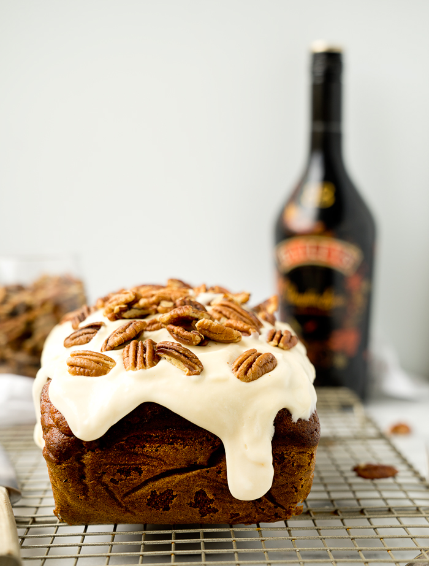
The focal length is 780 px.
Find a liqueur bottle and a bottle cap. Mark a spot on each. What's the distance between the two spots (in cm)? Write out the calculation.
Liqueur bottle: pixel (326, 246), depth ≈ 58.1 cm
Bottle cap: pixel (326, 62), depth ≈ 57.3 cm
Offset in the image plane ≈ 13.4 cm
Depth offset = 58.1 - 57.3 = 0.8 cm
Straight-line distance = √(offset in the image plane² + depth offset²) = √(13.4² + 0.8²) = 13.4 cm
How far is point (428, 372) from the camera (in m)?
0.708
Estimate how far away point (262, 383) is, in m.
0.377
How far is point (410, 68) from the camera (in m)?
0.646
